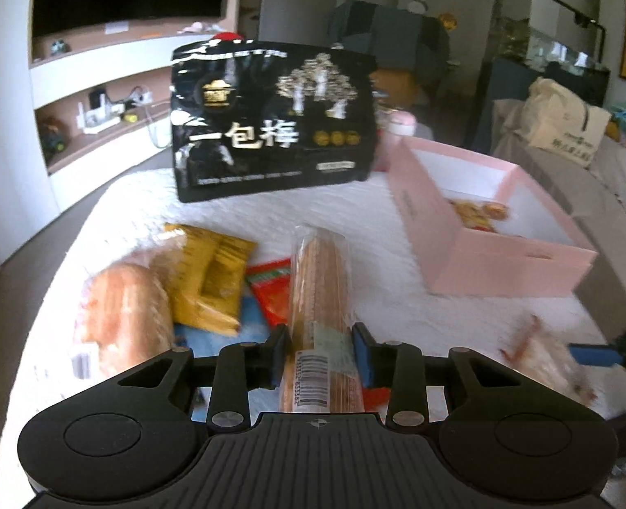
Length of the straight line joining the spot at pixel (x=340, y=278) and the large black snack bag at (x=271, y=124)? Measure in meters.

0.209m

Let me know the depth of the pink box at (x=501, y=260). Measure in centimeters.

22.0cm

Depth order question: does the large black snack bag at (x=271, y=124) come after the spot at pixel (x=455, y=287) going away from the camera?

yes

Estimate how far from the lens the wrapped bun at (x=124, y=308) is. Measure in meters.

0.142m

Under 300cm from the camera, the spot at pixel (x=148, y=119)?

yes

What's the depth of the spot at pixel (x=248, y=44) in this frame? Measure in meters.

0.246m

